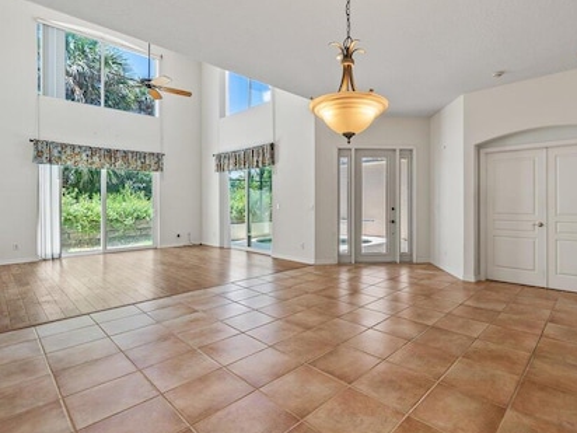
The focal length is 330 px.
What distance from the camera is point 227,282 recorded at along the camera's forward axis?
5227mm

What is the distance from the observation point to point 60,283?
18.0 feet

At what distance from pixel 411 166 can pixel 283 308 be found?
12.9 ft

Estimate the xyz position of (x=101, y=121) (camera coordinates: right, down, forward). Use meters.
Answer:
(-4.18, -2.23, 8.27)

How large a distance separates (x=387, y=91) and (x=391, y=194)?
212 cm

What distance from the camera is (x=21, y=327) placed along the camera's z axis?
3676mm

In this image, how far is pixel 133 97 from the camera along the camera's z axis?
881 cm

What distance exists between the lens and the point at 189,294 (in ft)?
15.0

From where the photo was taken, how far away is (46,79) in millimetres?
7695

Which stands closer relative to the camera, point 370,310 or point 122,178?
point 370,310

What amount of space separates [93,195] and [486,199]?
8.34m

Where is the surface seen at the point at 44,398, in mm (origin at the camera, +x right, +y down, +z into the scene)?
(-1484, 1129, 2369)

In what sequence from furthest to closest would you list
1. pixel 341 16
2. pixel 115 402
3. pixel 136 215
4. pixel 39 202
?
pixel 136 215
pixel 39 202
pixel 341 16
pixel 115 402

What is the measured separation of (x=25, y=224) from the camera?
7432 millimetres

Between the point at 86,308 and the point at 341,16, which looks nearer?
the point at 341,16

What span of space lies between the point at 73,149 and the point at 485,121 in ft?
26.8

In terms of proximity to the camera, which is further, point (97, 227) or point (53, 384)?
point (97, 227)

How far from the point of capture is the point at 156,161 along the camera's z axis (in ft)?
29.3

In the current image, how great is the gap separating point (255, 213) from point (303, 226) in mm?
1930

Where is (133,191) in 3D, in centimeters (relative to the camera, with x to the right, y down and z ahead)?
(-374, -67, 893)

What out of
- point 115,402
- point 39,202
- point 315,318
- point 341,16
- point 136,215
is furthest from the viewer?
point 136,215

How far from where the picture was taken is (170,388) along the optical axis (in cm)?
236

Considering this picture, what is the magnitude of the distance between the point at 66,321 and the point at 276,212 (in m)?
4.20
